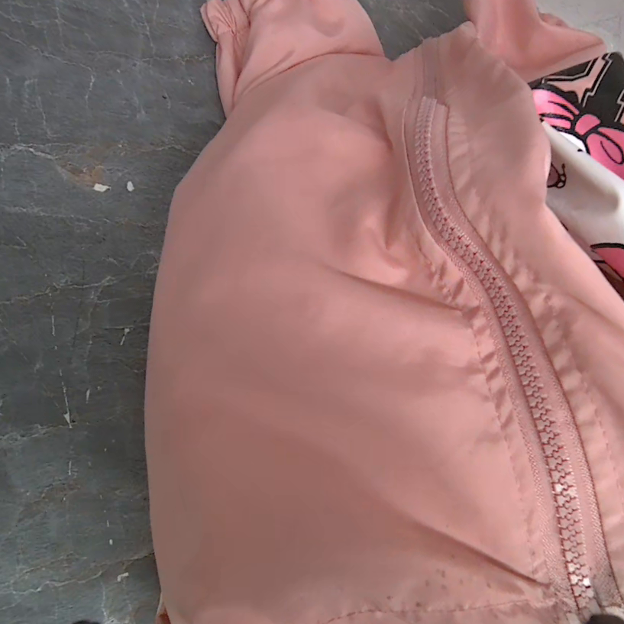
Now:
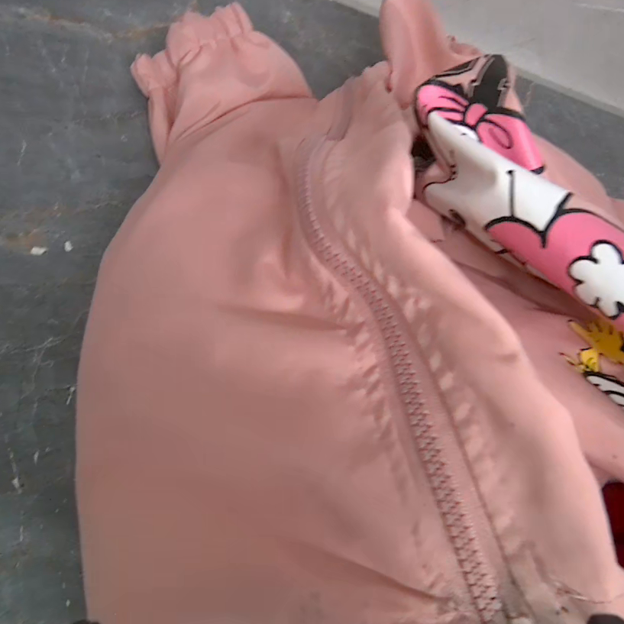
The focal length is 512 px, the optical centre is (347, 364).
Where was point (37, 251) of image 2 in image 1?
[100, 188]
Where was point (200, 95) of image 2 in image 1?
[272, 41]
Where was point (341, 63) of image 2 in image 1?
[412, 24]
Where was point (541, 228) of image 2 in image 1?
moved
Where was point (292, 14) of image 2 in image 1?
out of view
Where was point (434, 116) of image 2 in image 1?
moved
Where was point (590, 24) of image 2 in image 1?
out of view
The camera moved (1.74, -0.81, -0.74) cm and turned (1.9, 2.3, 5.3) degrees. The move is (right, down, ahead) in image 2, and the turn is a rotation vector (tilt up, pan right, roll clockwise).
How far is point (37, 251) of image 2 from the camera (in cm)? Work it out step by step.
Same point in image 1: (100, 188)
Lens distortion: small, but non-square pixels can throw off triangulation
Depth by eye ≈ 26.5 cm
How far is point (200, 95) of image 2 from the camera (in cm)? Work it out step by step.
Same point in image 1: (272, 41)
Lens distortion: small, but non-square pixels can throw off triangulation
Depth by eye ≈ 29.4 cm
